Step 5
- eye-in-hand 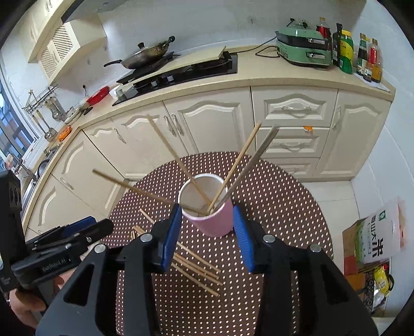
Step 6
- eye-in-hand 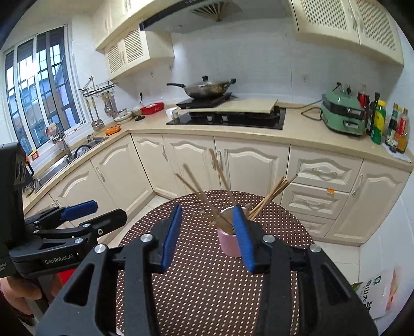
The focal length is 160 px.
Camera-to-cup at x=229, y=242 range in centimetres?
around 29.7 centimeters
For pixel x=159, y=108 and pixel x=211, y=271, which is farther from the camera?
pixel x=159, y=108
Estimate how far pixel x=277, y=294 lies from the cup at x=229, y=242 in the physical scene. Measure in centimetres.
around 27.4 centimeters
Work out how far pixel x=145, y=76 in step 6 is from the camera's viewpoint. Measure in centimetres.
around 147.5 centimeters
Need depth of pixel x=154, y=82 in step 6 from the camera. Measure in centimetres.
around 146.3 centimeters
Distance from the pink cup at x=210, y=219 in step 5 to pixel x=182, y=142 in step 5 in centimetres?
around 71.1 centimeters
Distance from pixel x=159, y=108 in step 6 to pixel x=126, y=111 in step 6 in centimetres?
around 35.7 centimeters
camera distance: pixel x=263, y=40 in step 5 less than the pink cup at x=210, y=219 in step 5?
no
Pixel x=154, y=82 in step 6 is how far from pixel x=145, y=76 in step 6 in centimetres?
around 16.0 centimeters
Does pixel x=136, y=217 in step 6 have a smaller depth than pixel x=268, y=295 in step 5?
no
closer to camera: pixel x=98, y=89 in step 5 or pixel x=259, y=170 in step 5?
pixel x=259, y=170 in step 5
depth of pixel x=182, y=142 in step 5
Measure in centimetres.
around 87.9 centimeters
